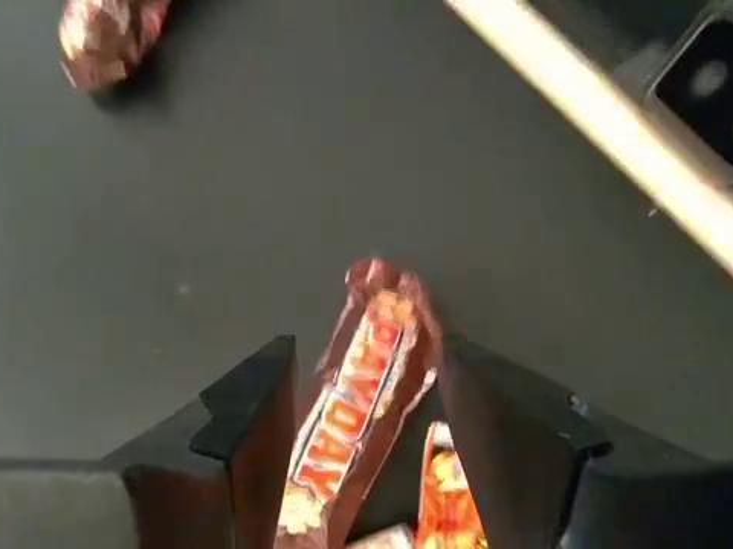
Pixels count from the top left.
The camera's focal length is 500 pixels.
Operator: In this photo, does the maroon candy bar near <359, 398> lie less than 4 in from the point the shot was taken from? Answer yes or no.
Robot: No
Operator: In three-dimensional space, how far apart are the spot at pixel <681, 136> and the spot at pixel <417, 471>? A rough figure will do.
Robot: 6 in
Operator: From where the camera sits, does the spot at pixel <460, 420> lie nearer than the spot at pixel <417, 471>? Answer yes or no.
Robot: Yes
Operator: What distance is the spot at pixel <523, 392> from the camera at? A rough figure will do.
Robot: 3 in
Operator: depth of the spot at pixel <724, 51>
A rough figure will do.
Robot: 6 in
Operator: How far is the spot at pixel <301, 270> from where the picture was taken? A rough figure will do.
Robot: 7 in
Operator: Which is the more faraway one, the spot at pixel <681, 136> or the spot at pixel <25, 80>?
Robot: The spot at pixel <25, 80>
